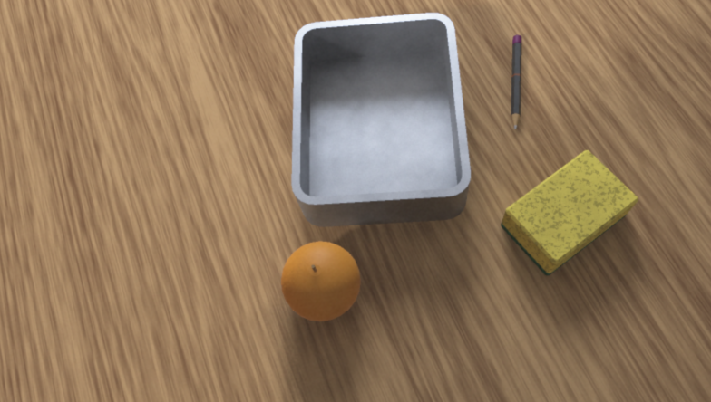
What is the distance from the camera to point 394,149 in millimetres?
537

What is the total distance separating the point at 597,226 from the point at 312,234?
0.749 feet

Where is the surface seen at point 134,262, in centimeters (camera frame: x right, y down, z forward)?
(-19.0, 5.3, 52.1)

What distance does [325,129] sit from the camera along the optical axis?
55.2cm

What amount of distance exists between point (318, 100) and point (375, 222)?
135mm

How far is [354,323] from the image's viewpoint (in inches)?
18.97

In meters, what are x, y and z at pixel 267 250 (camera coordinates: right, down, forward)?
(-0.074, 0.042, 0.514)

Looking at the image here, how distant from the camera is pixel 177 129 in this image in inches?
22.48

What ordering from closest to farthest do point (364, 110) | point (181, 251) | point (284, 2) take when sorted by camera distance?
1. point (181, 251)
2. point (364, 110)
3. point (284, 2)

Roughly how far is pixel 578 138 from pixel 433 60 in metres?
0.15

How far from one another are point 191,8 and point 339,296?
1.197 feet

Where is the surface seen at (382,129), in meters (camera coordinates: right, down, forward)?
(0.024, -0.064, 0.546)

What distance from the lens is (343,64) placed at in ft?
1.90

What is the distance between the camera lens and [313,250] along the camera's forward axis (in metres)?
0.45

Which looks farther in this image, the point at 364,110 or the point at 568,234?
the point at 364,110

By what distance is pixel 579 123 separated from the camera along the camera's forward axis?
1.750 feet

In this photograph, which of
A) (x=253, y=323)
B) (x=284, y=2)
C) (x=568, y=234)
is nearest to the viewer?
(x=568, y=234)

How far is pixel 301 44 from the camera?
0.54 meters

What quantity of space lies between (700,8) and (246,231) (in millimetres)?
473

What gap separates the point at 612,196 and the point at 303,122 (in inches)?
10.13

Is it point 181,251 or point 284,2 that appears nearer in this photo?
point 181,251

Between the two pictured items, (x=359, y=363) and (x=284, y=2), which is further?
(x=284, y=2)

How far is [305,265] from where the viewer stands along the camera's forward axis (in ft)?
1.46
